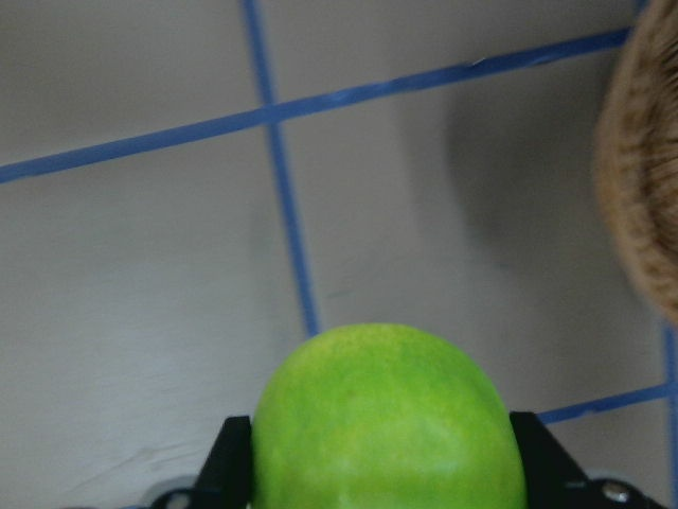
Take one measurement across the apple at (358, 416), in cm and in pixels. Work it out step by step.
Actual span ≈ 7.6 cm
Opposite edges: (254, 416), (507, 416)
Span in pixels = 507 - 254 = 253 px
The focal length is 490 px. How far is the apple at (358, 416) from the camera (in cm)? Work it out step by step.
Distance = focal length × actual span / span in pixels = 490 × 7.6 / 253 = 14.7 cm
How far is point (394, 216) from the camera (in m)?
0.31
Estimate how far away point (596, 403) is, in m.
0.34
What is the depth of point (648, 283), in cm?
25.3
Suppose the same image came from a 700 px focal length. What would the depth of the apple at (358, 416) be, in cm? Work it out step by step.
Distance = focal length × actual span / span in pixels = 700 × 7.6 / 253 = 21.0 cm
